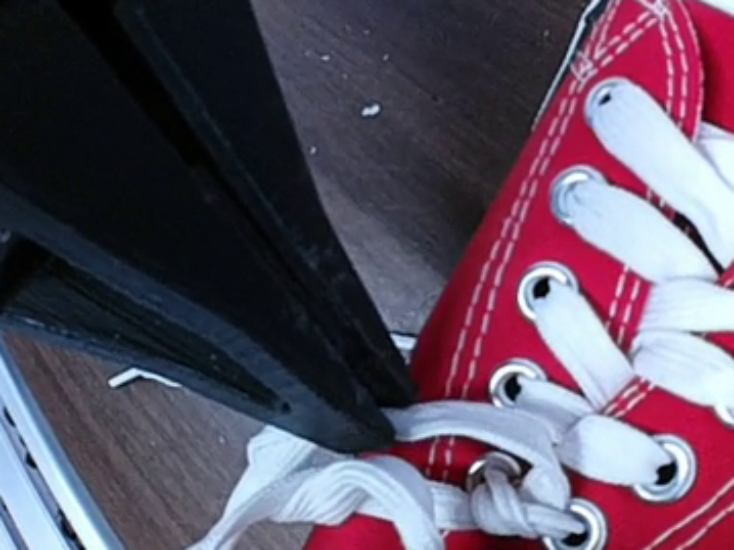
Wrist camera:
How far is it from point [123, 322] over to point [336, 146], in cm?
approximately 10 cm
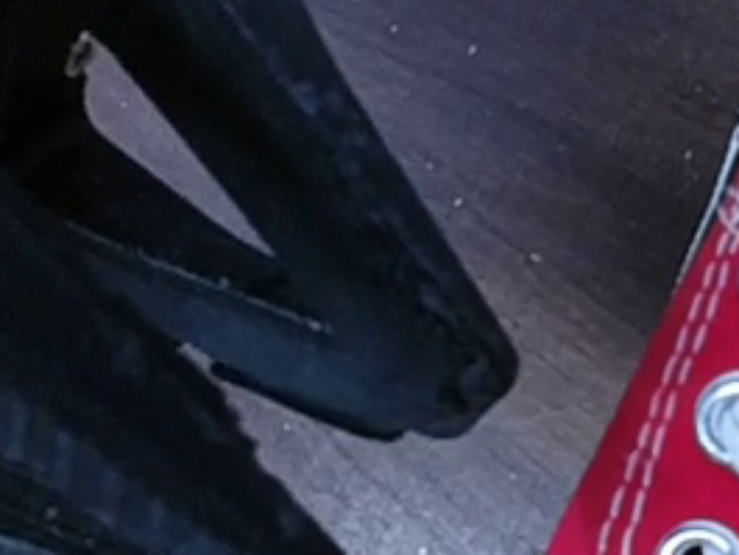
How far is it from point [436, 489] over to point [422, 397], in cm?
approximately 8 cm
